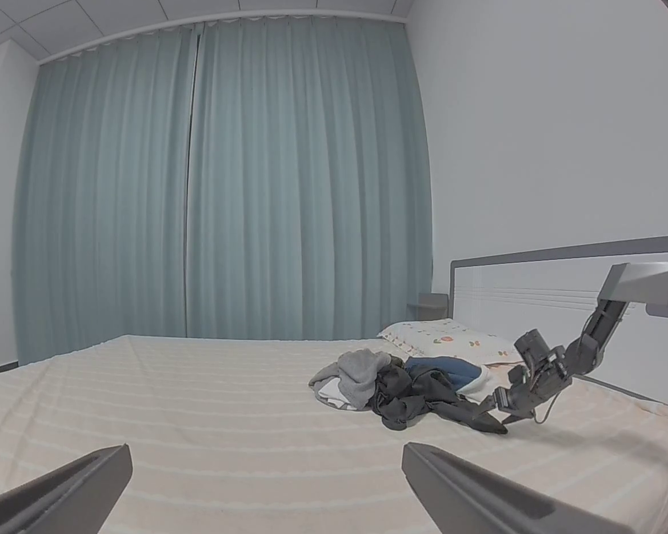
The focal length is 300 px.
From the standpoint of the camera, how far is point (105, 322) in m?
1.678

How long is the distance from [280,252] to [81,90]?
88.47 inches

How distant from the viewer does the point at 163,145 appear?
182.9 cm

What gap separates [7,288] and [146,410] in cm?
238.9

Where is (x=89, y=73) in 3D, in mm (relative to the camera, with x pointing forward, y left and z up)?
(1765, 1951, 1773)

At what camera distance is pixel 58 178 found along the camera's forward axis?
1.678 m

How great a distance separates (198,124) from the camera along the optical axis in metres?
1.881

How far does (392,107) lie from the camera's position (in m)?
2.132

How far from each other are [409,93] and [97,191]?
2.454m

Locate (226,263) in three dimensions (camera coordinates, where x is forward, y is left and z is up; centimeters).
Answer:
(185.2, 69.4, 3.6)

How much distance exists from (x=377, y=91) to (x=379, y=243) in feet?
3.769

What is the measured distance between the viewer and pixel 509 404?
0.522 metres

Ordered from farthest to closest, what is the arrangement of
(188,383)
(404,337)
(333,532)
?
1. (404,337)
2. (188,383)
3. (333,532)

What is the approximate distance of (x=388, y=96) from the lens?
213.4 cm

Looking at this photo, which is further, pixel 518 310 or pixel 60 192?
pixel 60 192

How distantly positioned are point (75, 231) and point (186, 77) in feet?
4.767

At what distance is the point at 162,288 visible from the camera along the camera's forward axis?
1.756 meters

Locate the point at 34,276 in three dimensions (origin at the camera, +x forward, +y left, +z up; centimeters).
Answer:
(159.8, 234.6, 0.6)

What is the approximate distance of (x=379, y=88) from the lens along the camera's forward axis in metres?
2.128

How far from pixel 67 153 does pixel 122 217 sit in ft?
2.759

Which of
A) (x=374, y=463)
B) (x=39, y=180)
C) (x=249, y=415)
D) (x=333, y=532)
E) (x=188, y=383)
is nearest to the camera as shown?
(x=333, y=532)

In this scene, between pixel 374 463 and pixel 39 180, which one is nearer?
pixel 374 463
